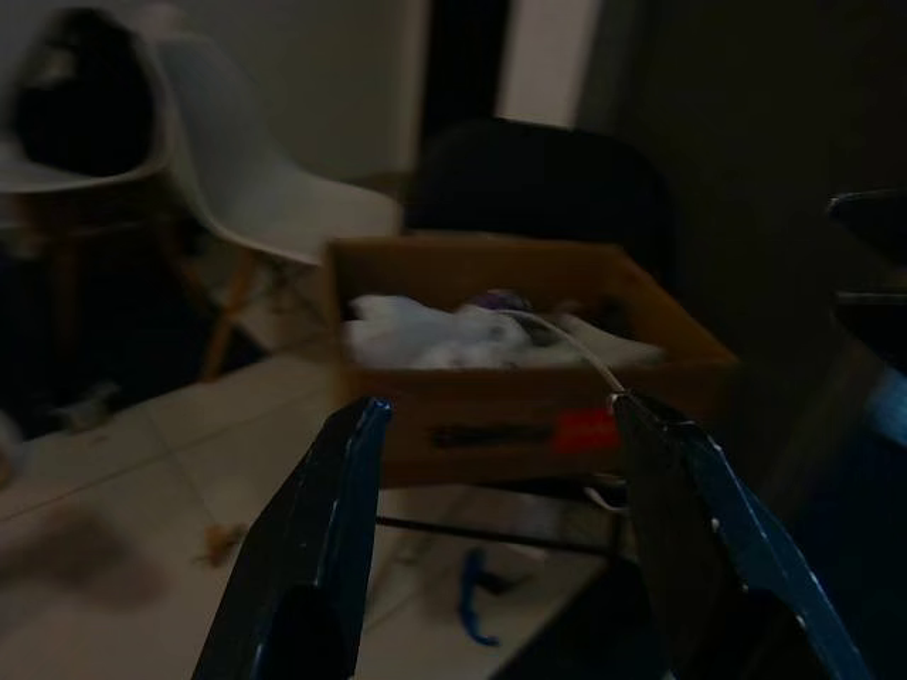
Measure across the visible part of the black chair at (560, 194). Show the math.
Real size ~ 41.8 cm
Endpoints: (418, 162), (674, 221)
Apparent size = sqrt((674 - 418)**2 + (221 - 162)**2) = 263 px
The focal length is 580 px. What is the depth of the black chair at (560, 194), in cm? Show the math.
Distance from the camera = focal length * real size / apparent size = 580 * 41.8 / 263 = 92.2 cm
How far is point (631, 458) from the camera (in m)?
0.101
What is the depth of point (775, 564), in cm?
6.8
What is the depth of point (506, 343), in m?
0.683
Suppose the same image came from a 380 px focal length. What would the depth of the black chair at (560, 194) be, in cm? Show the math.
Distance from the camera = focal length * real size / apparent size = 380 * 41.8 / 263 = 60.4 cm
